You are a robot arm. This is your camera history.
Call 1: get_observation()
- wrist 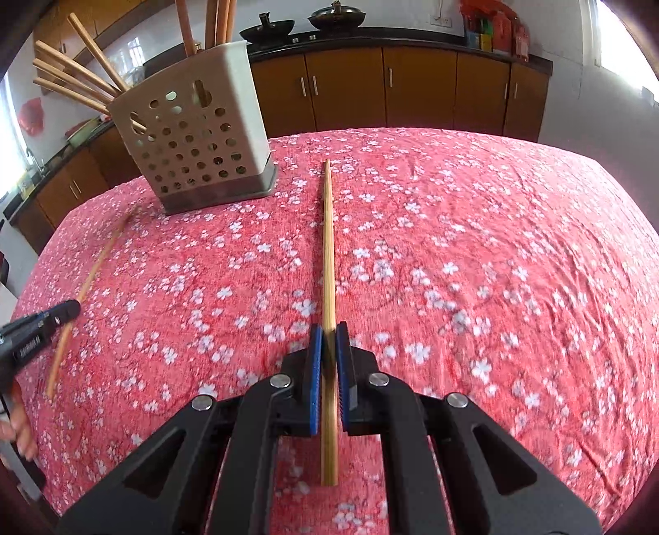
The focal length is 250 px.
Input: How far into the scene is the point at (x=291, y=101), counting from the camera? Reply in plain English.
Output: It's 1.075 m away.
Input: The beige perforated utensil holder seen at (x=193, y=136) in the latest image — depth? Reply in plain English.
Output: I'd estimate 0.169 m.
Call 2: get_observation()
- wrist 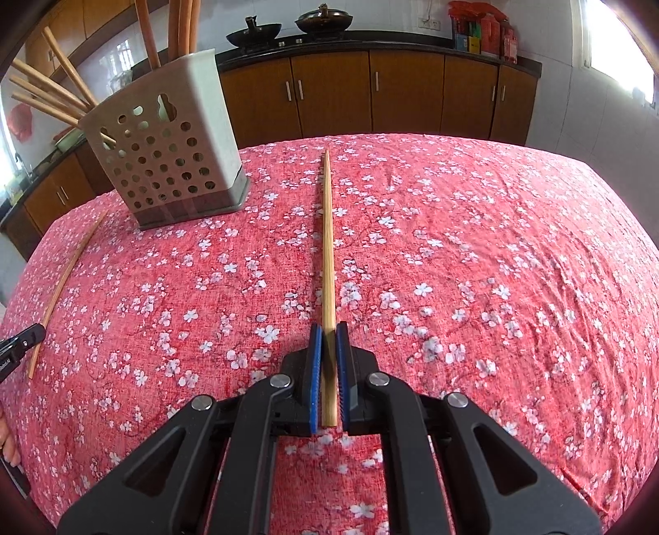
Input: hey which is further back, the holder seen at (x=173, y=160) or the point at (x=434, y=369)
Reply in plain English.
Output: The holder seen at (x=173, y=160) is the farther one.
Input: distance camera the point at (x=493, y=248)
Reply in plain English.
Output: Roughly 0.160 m.
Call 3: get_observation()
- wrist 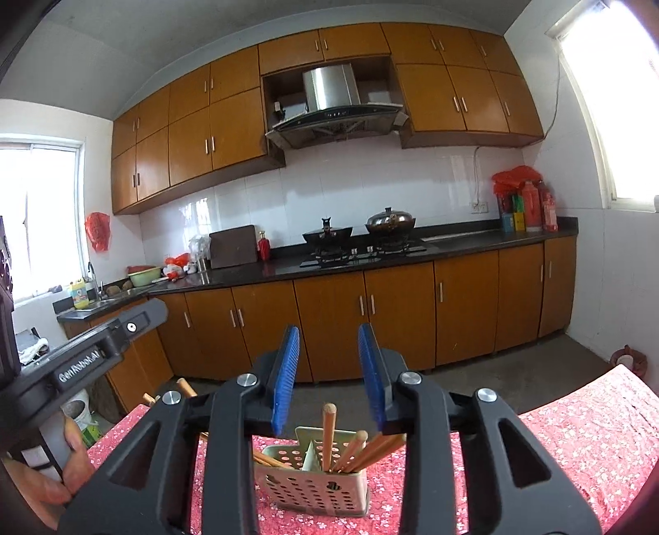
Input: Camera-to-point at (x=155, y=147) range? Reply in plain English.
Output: Maybe 1.502 m.
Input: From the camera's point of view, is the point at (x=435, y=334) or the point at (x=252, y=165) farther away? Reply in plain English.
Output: Farther: the point at (x=252, y=165)
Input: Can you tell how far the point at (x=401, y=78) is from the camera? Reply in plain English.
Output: 1.257 m from the camera.
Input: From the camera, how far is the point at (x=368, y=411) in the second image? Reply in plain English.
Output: I'd estimate 0.069 m.
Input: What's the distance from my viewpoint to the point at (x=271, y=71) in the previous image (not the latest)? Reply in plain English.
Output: Close to 0.919 m.
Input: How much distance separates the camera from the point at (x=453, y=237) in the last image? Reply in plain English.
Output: That's 1.621 m.
